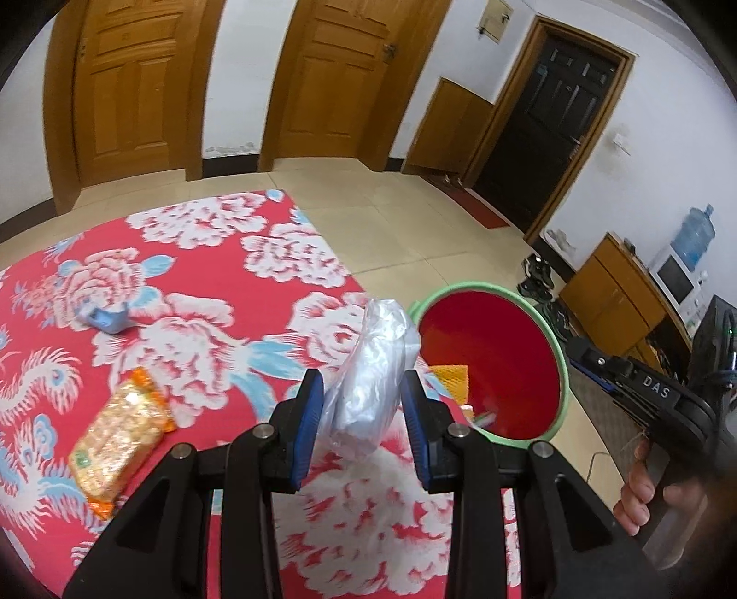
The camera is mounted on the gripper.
**Question:** Checking: how far is the spot at 230,182 from the spot at 371,243?
[A] 1.34 meters [B] 0.89 meters
**Answer:** B

**Question:** distance from camera to the spot at 177,268?
[A] 0.23 meters [B] 0.11 meters
**Answer:** A

**Question:** Which is farther from the spot the photo was taken from, the spot at 404,299 or the spot at 230,182?
[A] the spot at 404,299 [B] the spot at 230,182
**Answer:** B

